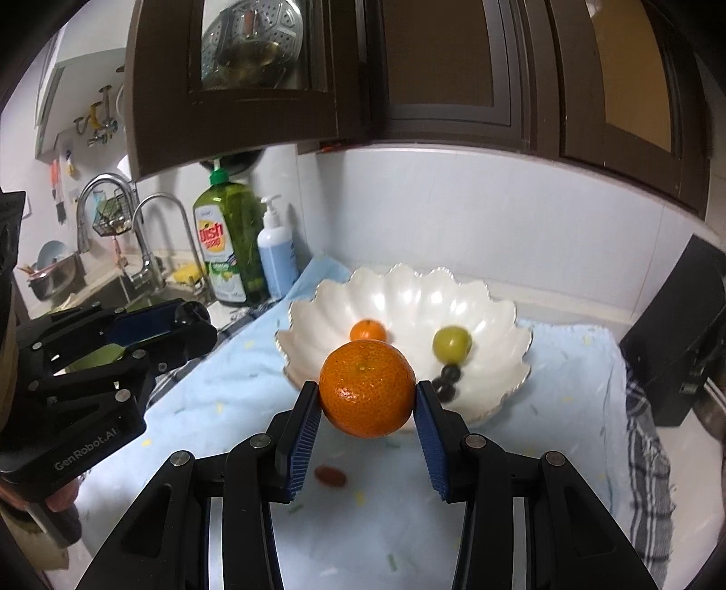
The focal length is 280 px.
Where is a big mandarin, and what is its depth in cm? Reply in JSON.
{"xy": [367, 388], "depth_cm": 10.5}
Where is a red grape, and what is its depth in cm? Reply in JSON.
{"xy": [331, 475], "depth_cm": 21.6}
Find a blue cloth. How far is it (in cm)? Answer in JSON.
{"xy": [576, 386], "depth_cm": 27.0}
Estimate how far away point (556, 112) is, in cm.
26.3
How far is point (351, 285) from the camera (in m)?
0.405
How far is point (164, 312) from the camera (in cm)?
13.4
